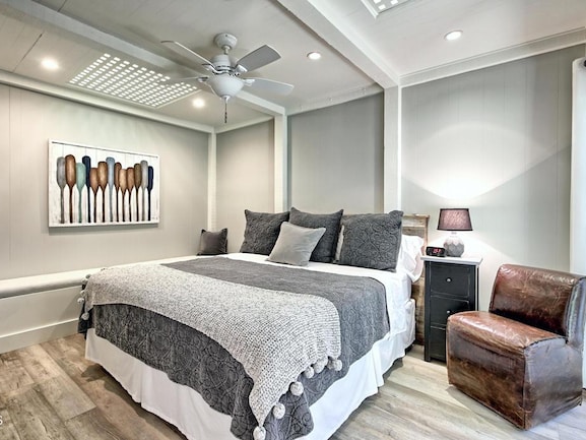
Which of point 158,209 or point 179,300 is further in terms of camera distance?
point 158,209

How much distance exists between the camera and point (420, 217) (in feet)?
10.5

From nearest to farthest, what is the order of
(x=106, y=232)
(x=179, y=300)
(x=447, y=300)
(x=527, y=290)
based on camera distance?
(x=179, y=300) < (x=527, y=290) < (x=447, y=300) < (x=106, y=232)

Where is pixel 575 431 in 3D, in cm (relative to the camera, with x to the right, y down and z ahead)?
(164, 123, 191)

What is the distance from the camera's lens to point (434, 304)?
276 cm

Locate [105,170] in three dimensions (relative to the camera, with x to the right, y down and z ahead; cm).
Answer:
(-229, -60, 382)

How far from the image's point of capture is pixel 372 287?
2.24 metres

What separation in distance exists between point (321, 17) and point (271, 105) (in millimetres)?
1960

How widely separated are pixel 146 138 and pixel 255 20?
267 cm

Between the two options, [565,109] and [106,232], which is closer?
[565,109]

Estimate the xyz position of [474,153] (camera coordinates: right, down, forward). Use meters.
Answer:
(1.65, -0.60, 2.96)

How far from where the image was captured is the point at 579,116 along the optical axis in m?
2.33

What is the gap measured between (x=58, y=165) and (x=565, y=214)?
191 inches

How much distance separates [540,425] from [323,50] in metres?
3.04

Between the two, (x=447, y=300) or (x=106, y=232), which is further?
(x=106, y=232)

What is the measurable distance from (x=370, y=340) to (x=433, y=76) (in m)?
2.57

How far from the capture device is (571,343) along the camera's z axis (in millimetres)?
2021

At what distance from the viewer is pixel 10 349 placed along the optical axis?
2864mm

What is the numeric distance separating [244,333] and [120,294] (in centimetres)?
120

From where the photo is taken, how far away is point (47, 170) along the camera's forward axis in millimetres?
3413

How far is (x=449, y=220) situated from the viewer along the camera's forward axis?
276cm

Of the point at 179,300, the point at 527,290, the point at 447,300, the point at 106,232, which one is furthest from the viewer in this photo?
the point at 106,232

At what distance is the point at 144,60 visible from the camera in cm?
265
